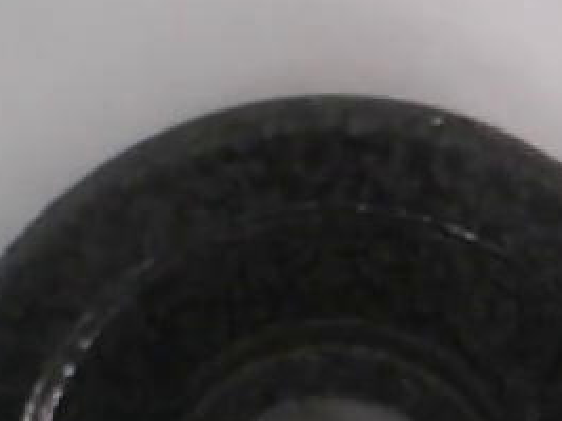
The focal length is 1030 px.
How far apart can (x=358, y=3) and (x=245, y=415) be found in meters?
0.05

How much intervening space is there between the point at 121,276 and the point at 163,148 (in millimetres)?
14

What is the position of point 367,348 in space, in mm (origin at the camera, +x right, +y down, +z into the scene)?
(9, 14, 110)

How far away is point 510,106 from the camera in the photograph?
0.389ft

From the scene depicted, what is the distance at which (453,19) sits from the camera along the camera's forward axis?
0.387 ft

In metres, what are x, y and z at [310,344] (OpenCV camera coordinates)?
(0.003, 0.014, 0.110)

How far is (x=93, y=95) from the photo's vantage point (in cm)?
12.2

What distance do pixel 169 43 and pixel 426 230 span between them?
3.7 centimetres

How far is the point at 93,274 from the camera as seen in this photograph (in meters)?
0.11

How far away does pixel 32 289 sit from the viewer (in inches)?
4.37

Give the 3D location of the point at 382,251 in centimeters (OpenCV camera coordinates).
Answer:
(1.1, 0.4, 10.9)

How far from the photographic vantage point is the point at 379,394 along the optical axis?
0.11 metres

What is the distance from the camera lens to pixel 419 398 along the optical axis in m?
0.11

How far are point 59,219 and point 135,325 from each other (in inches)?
0.53

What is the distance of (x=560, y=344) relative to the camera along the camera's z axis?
0.11 meters

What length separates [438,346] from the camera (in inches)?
4.31
